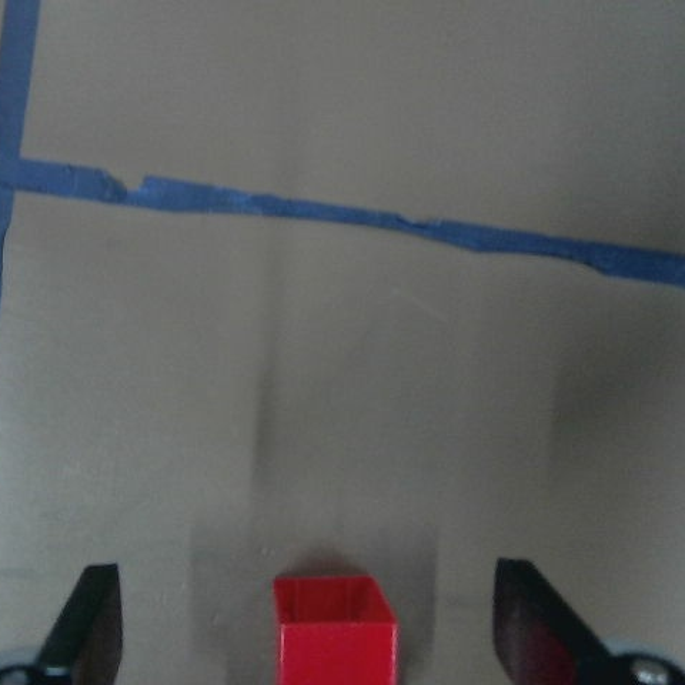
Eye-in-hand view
- which direction should the robot hand go, and how much, to face the small red one-stud plastic brick straight on
- right by 9 mm; down by 17 mm
- If we only count the gripper's forward direction, how far is the small red one-stud plastic brick from the fingertips?
- 15 mm
